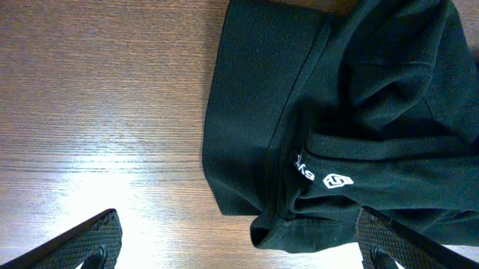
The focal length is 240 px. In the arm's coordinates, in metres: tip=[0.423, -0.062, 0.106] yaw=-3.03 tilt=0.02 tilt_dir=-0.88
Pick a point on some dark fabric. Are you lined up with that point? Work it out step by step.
Dark fabric: pixel (345, 90)
Where the gripper would land: (241, 124)
Error right in the picture ≈ 0.071 m
Error up in the picture ≈ 0.029 m
Picture right, in the arm's axes = (cos(yaw), sin(yaw)) = (cos(-3.03), sin(-3.03)) = (-0.994, -0.111)
Picture up, in the arm's axes = (-sin(yaw), cos(yaw)) = (0.111, -0.994)
Move = error right * picture right + error up * picture up = 0.071 * (-0.994, -0.111) + 0.029 * (0.111, -0.994) = (-0.067, -0.037) m
Goal = tip + move = (0.423, -0.062) + (-0.067, -0.037) = (0.356, -0.099) m
Length of the move = sqrt((-0.067)^2 + (-0.037)^2) = 0.077 m
Lined up (within 0.02 m)? 0.077 >= 0.02, so no
